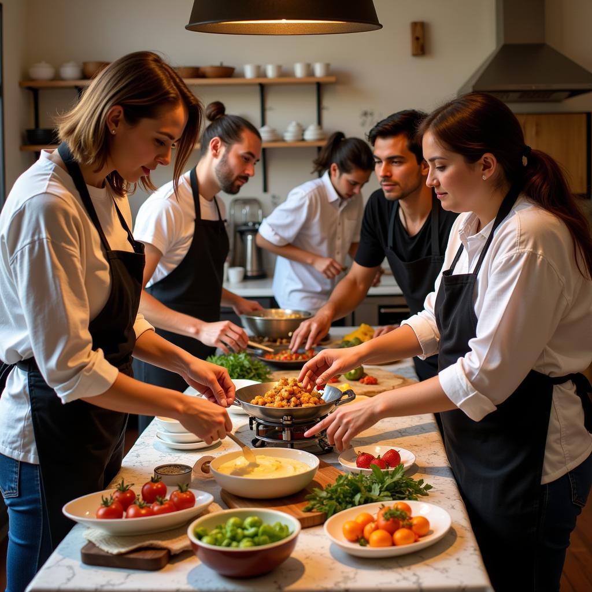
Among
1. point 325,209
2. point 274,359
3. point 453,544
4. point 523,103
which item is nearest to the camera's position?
point 453,544

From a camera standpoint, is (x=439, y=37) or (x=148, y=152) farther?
(x=439, y=37)

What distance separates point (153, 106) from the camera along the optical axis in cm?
165

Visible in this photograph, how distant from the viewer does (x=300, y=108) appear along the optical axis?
18.3 ft

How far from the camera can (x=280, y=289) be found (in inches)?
179

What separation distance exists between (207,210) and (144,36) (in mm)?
2782

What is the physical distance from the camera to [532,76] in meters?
4.90

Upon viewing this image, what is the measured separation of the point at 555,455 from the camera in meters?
1.66

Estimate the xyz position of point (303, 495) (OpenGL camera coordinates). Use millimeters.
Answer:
(17, -440, -1585)

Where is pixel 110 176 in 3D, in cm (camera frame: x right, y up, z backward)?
(-46, 30, -179)

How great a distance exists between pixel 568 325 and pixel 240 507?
85 cm

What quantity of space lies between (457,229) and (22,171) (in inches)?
165

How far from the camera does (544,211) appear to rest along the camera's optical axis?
1632 millimetres

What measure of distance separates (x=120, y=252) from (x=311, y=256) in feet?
7.86

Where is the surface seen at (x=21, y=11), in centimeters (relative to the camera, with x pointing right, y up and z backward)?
(-204, 212, -535)

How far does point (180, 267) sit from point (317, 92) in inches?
109

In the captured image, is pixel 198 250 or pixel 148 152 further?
pixel 198 250

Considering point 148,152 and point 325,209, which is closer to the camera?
point 148,152

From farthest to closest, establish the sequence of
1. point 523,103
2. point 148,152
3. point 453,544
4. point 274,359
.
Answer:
point 523,103 → point 274,359 → point 148,152 → point 453,544

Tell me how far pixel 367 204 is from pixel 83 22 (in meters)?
3.42

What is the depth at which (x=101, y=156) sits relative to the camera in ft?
5.37

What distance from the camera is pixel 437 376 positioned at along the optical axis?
1698 mm

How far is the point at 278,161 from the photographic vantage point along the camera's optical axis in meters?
5.67
